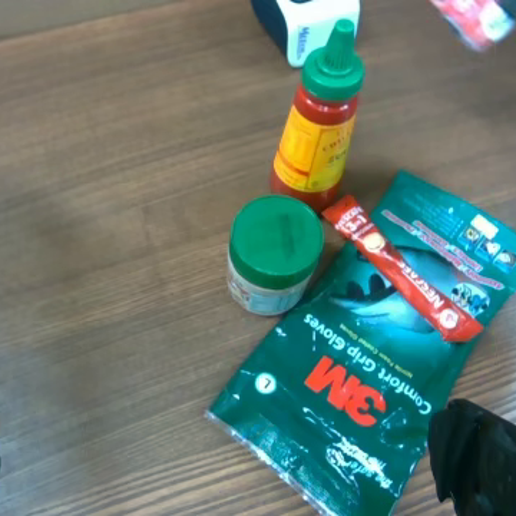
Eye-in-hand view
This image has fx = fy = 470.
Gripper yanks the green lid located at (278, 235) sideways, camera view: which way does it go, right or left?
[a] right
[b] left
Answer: b
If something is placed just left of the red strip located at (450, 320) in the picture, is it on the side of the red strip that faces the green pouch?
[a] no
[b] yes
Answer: b
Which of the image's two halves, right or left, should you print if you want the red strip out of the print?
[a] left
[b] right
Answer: a
